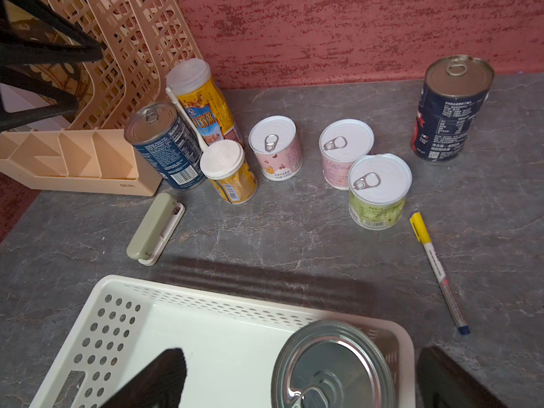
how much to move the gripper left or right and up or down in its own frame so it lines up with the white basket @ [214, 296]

8.7 cm to the left and 9.3 cm down

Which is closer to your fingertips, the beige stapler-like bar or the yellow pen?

the yellow pen

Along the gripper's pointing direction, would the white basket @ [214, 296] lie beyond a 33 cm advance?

no

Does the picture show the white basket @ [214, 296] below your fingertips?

no

